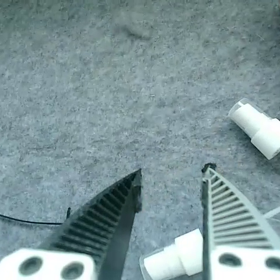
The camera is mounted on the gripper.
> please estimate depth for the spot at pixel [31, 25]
~27.4 centimetres.
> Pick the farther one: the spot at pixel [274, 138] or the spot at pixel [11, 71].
The spot at pixel [11, 71].
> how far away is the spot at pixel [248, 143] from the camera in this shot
~18.3 centimetres.
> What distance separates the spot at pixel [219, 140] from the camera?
~18.8 centimetres.
